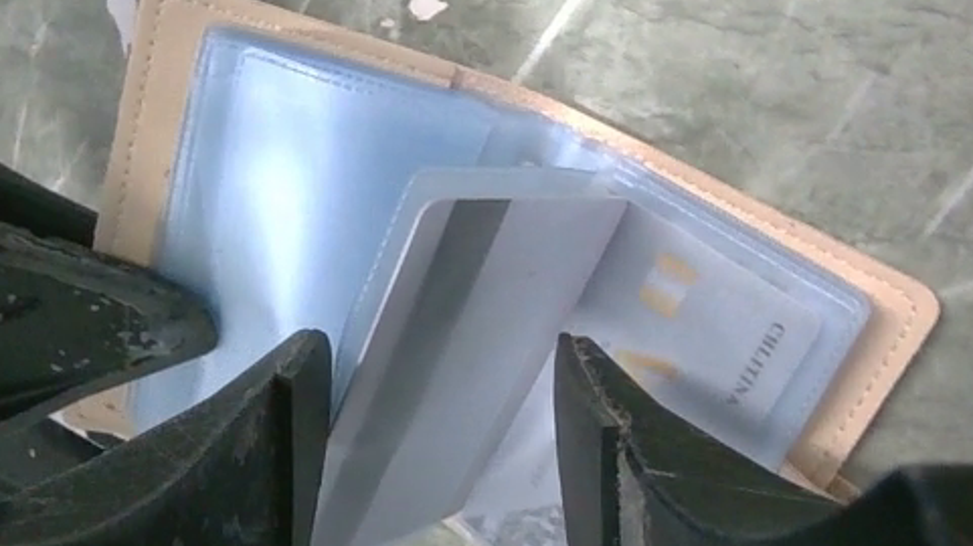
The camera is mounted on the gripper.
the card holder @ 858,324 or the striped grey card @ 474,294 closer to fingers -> striped grey card
